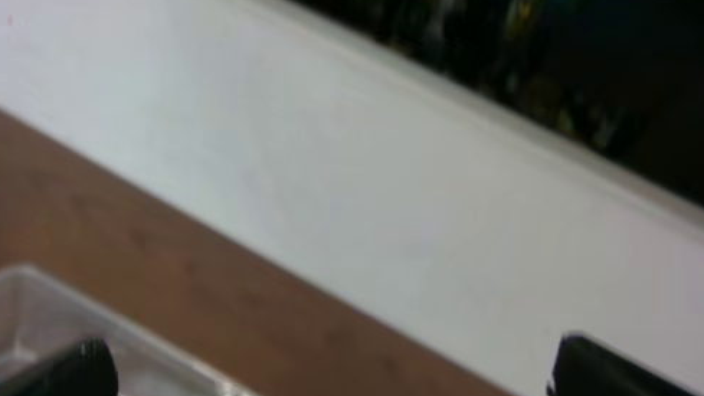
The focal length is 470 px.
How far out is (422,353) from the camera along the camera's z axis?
751 millimetres

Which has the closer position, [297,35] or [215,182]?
[297,35]

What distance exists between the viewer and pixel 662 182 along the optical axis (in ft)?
2.148

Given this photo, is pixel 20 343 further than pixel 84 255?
No

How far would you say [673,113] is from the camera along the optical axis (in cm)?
62.0

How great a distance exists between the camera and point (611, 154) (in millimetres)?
658

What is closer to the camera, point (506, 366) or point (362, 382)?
point (362, 382)

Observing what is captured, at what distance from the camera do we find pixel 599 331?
0.685m

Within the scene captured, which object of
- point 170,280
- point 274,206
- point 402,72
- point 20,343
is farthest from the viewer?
point 274,206

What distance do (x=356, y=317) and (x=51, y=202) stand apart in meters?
0.501

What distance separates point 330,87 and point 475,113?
0.632 ft

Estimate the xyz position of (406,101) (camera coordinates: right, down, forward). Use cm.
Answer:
(7.0, -12.5, 61.4)

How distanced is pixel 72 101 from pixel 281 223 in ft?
1.327

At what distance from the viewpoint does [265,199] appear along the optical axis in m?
0.729

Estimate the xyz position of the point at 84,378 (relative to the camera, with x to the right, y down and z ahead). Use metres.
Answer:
(-0.049, 0.033, 0.081)

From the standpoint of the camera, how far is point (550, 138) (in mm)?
619

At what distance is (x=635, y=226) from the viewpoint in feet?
2.015

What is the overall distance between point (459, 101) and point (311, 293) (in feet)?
1.224

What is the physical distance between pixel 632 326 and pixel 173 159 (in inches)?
28.57

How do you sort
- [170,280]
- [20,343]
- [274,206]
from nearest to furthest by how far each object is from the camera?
[20,343] → [170,280] → [274,206]

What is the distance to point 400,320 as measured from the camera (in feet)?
2.494

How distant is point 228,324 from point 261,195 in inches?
8.08

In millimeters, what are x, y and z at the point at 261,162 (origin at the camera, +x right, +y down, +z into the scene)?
(-138, -54, 703)
